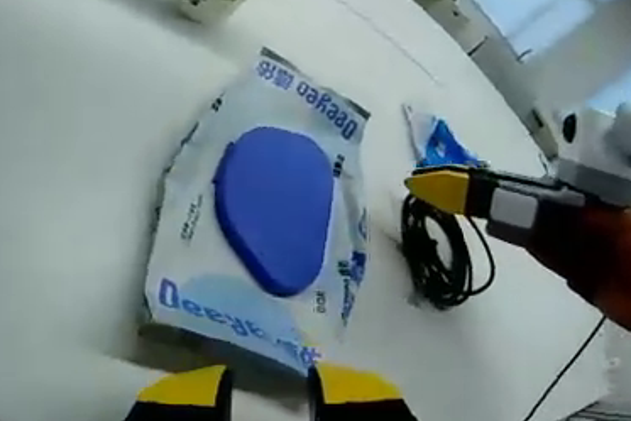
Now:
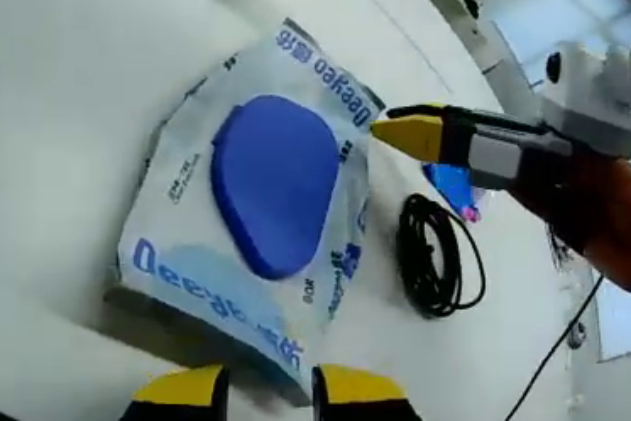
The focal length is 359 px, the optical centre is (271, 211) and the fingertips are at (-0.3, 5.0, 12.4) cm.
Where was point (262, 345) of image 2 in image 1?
[283, 356]
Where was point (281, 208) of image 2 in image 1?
[285, 231]
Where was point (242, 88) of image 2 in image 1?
[232, 126]
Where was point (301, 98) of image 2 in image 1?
[289, 124]
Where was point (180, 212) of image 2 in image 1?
[193, 249]
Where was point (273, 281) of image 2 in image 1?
[285, 298]
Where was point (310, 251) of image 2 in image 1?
[317, 264]
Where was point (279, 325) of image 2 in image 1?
[297, 336]
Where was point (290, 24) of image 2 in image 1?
[268, 54]
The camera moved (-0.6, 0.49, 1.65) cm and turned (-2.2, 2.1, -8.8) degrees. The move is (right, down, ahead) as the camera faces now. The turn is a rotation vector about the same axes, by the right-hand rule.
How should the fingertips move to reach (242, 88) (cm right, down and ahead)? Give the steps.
Same point in image 1: (232, 126)
Lens distortion: too large to triangulate
Depth by eye ≈ 18.8 cm
Right of the camera ≈ -1.5 cm
Down from the camera ≈ -6.7 cm
From the fingertips = (right, down, depth) - fingertips = (-1.5, -6.7, 18.8) - (-0.3, 5.0, 12.4) = (-1.2, -11.7, 6.4) cm
Is that point where the fingertips would close? no
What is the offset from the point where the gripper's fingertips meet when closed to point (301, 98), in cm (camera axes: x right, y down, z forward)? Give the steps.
Same point in image 1: (289, 124)
Lens distortion: too large to triangulate
Depth by eye ≈ 22.2 cm
Right of the camera ≈ 2.0 cm
Down from the camera ≈ -7.2 cm
From the fingertips = (right, down, depth) - fingertips = (2.0, -7.2, 22.2) - (-0.3, 5.0, 12.4) = (2.3, -12.2, 9.8) cm
Is that point where the fingertips would close? no
